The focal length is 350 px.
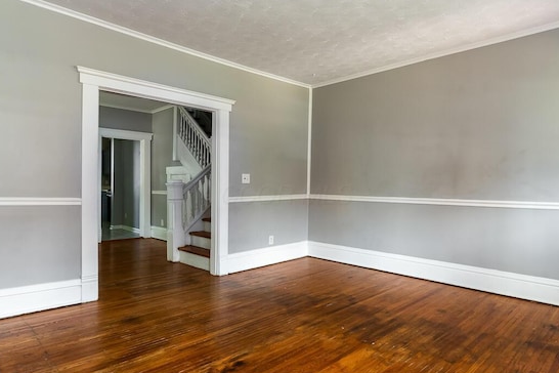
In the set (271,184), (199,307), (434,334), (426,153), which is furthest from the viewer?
(271,184)

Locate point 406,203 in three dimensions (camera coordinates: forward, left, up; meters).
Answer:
(4.26, -1.59, -0.21)

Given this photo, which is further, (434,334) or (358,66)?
(358,66)

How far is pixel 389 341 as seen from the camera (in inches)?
96.8

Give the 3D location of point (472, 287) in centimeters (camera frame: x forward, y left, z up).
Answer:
(370, -211, -110)

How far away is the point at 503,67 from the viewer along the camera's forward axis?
11.5 feet

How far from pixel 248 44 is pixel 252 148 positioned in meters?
1.32

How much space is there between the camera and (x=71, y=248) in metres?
3.15

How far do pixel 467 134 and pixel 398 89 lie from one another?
3.35 feet

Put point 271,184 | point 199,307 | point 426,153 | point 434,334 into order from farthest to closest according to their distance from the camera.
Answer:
point 271,184, point 426,153, point 199,307, point 434,334

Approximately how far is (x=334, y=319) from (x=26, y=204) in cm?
275

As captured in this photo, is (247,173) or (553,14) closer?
(553,14)

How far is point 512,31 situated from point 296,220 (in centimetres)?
340

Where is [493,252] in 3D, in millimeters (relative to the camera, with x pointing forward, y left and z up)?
(3574, -2261, -696)

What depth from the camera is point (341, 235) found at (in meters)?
4.93

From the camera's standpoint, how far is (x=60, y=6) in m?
3.01

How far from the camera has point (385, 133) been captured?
4.47 metres

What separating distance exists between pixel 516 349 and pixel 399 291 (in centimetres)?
134

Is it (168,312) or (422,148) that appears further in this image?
(422,148)

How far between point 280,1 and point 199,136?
3.69 metres

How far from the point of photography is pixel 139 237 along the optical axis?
7.11 m

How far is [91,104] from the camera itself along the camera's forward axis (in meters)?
3.23

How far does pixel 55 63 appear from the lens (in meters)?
3.05
